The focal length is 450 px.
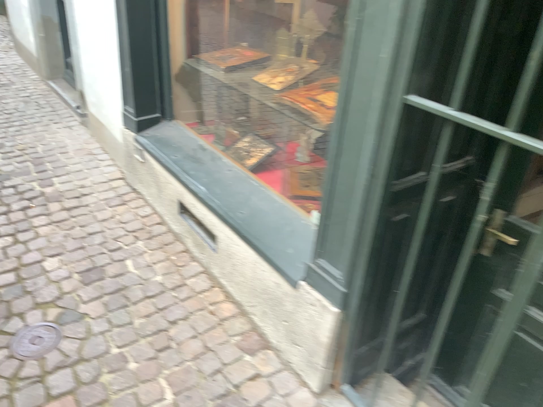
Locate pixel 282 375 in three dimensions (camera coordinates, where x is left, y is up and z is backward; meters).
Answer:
(-0.06, -0.63, -1.65)

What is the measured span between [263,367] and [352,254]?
629mm

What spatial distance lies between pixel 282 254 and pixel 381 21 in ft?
2.85

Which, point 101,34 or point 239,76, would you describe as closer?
point 239,76

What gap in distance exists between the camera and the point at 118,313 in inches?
74.8

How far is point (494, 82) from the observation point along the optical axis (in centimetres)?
143

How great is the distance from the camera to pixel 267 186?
208cm

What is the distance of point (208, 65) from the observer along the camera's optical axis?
7.56ft

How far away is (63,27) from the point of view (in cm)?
388

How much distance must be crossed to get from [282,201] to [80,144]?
199 centimetres

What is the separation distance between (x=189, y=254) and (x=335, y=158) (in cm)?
121

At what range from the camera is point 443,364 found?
197 centimetres

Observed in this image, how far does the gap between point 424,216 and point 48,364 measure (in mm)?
1420

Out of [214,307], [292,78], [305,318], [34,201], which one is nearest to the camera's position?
[305,318]

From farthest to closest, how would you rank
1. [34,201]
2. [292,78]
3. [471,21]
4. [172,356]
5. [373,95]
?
[34,201]
[292,78]
[172,356]
[471,21]
[373,95]

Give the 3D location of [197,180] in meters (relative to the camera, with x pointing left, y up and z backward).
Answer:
(0.32, 0.11, -2.10)

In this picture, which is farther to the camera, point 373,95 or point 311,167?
point 311,167

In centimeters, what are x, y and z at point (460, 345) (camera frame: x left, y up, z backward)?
(-80, -59, -187)

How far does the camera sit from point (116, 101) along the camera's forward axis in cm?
266

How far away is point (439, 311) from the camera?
1.94 m

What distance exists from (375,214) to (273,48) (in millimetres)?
1595

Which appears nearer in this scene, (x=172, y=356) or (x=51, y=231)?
(x=172, y=356)

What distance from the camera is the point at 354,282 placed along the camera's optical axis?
4.69 ft
